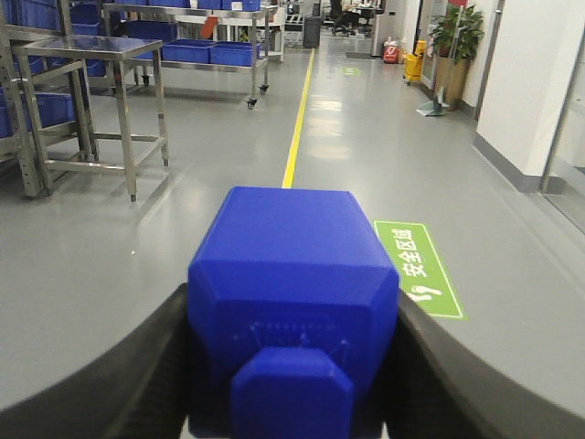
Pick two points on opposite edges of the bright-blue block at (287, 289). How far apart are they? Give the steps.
Real span ~ 4.5 cm
Edge pixels: (189, 281), (397, 298)
Span in the image = sqrt((397 - 189)**2 + (298 - 281)**2) = 209 px
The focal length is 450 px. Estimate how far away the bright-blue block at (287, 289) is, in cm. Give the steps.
Depth = focal length * real span / span in the image = 450 * 4.5 / 209 = 9.7 cm
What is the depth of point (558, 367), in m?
1.50
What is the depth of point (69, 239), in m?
2.06
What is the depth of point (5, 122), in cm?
221.7
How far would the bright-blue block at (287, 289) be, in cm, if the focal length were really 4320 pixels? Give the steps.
Depth = focal length * real span / span in the image = 4320 * 4.5 / 209 = 93.0 cm
